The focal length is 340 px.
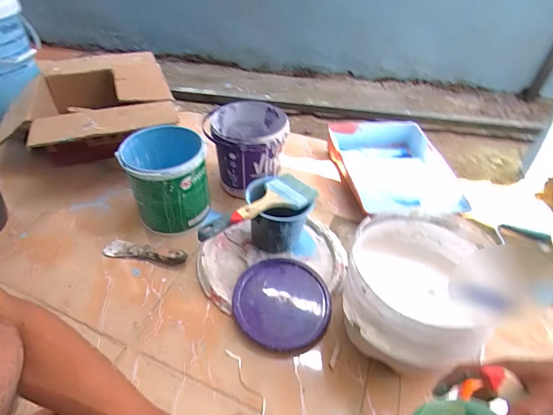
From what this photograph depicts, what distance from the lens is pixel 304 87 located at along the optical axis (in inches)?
58.61

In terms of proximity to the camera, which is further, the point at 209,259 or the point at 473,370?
the point at 209,259

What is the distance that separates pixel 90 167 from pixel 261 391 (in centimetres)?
77.9

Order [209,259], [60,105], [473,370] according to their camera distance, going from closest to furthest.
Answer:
[473,370]
[209,259]
[60,105]

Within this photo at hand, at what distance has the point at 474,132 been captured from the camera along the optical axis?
116.7 centimetres

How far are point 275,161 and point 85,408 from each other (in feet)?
2.003

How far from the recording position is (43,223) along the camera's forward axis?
2.635ft

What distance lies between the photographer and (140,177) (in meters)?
0.663

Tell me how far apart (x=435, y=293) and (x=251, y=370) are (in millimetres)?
347

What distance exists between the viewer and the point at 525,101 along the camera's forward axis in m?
1.368

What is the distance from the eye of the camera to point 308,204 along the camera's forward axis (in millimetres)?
687

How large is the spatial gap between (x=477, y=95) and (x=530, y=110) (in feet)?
0.681

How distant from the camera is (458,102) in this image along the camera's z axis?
54.00 inches

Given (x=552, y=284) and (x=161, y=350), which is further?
(x=552, y=284)

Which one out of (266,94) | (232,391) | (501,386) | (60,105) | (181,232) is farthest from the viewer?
(266,94)

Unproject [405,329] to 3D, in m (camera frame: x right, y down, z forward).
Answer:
(0.179, 0.171, 0.485)

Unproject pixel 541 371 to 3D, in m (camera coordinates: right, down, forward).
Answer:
(0.267, 0.166, 0.357)

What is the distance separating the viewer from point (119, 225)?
0.806m

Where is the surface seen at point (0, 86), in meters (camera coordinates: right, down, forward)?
(-0.848, -0.371, 0.993)

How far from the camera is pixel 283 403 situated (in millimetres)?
539

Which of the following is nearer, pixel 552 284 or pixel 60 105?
pixel 552 284

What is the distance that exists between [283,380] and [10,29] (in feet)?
4.203

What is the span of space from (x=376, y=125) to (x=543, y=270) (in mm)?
543
